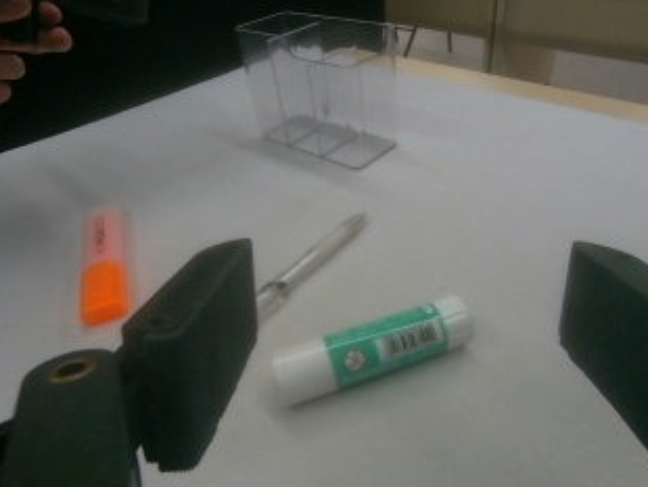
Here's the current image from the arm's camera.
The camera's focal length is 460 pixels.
farther from lens, the glue stick @ (x=362, y=352) or the highlighter @ (x=101, y=302): the highlighter
the glue stick @ (x=362, y=352) est. width: 2.3 centimetres
the glue stick @ (x=362, y=352) real-world length: 9.4 centimetres
lens-to-pen @ (x=281, y=285) distance: 27.4 centimetres
